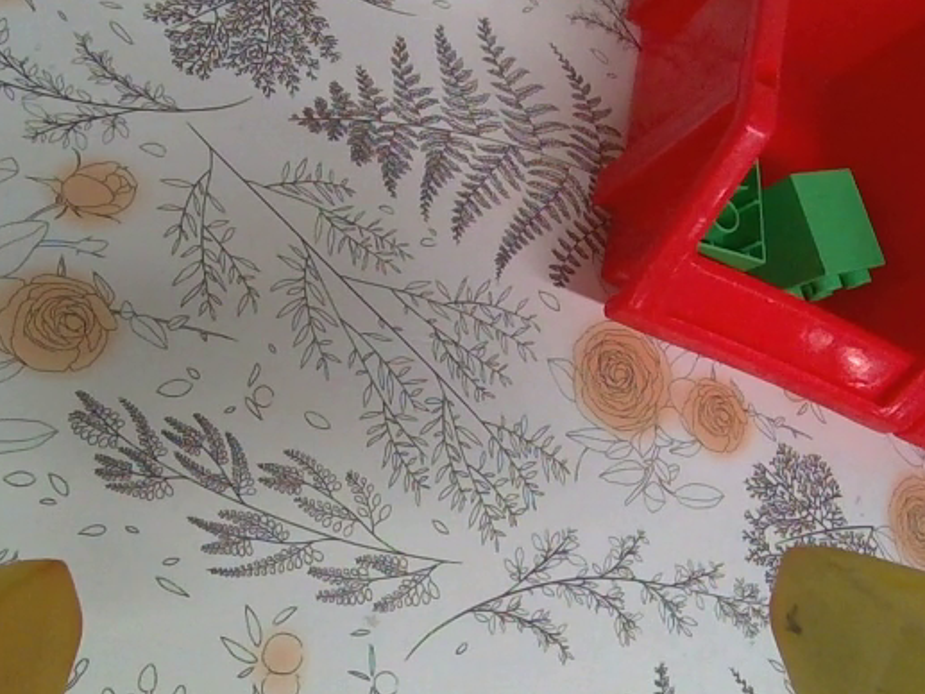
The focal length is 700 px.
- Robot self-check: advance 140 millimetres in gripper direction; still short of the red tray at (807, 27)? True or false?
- true
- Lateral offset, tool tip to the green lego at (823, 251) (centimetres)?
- right: 14.3 centimetres
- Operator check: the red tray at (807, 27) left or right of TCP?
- right
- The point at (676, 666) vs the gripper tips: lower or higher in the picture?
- lower
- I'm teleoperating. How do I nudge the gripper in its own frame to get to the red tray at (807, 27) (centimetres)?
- right: 16.4 centimetres, up: 6.1 centimetres, forward: 24.8 centimetres
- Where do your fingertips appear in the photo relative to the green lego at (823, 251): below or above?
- below
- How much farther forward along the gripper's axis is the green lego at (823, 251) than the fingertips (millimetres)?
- 162 millimetres
